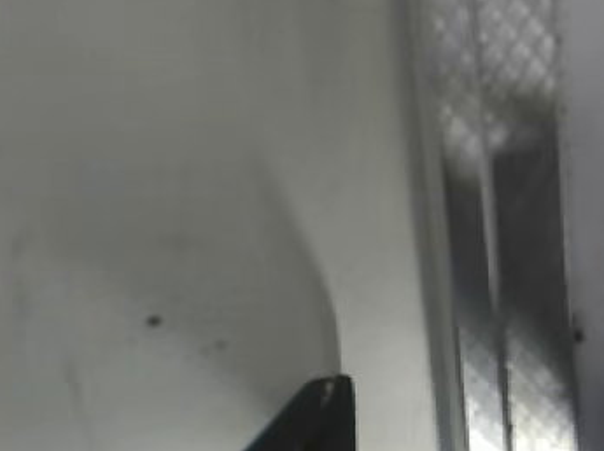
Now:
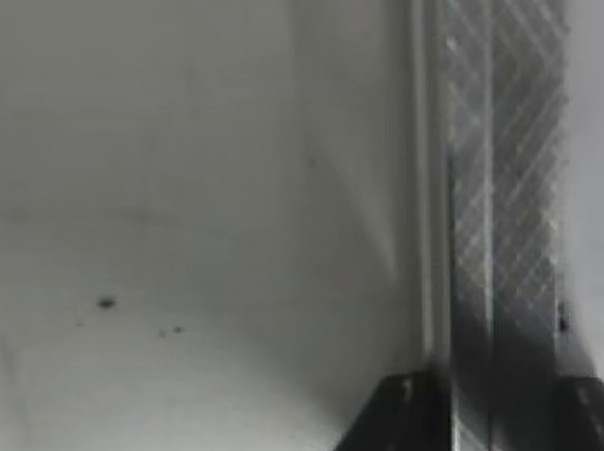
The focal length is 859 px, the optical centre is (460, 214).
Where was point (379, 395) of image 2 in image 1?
on the gripper
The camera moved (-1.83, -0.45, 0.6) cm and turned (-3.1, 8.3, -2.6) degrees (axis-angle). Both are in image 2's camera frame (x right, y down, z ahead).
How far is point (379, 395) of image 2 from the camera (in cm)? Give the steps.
In image 1: it moves with the camera, so can't triangulate
Depth ≈ 10.9 cm
